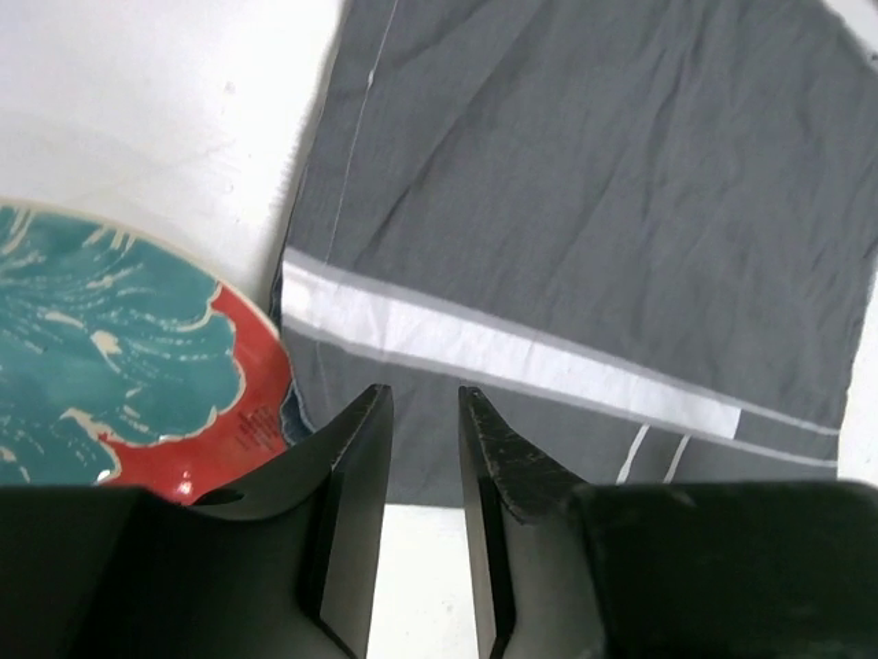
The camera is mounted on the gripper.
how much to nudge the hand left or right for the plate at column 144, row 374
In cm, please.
11.1 left

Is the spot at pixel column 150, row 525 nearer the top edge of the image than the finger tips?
nope

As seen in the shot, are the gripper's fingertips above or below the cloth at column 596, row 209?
below

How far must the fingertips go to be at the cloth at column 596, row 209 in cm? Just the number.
21.9

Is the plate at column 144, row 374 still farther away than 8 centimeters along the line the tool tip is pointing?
nope

